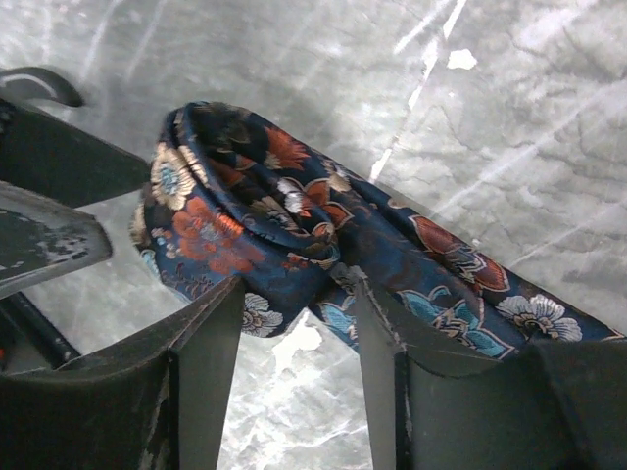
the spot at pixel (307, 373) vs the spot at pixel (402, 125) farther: spot at pixel (307, 373)
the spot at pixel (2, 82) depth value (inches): 10.0
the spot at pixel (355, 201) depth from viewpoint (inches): 6.0
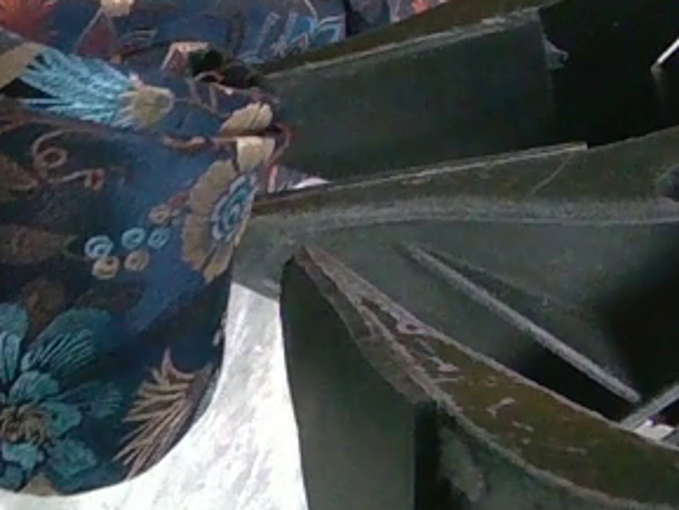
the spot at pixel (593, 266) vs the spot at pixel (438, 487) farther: spot at pixel (593, 266)
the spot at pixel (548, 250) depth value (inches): 7.1
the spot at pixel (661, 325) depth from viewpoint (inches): 7.6
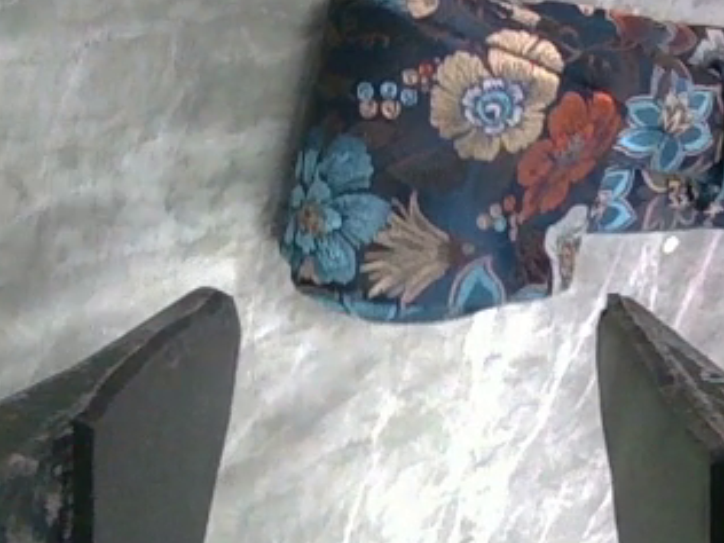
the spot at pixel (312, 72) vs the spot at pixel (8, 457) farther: spot at pixel (312, 72)
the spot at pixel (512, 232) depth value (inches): 7.4
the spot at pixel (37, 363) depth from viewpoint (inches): 7.4
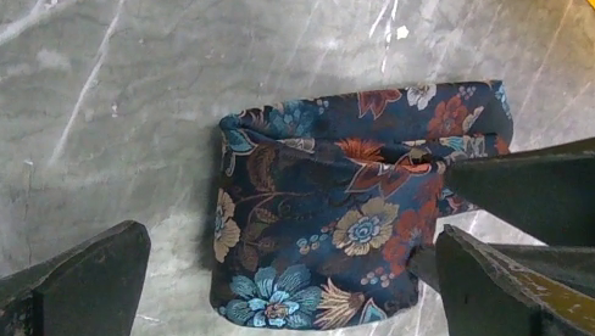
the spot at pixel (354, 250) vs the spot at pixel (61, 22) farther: spot at pixel (354, 250)
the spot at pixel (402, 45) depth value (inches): 10.0
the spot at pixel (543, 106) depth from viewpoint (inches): 14.5
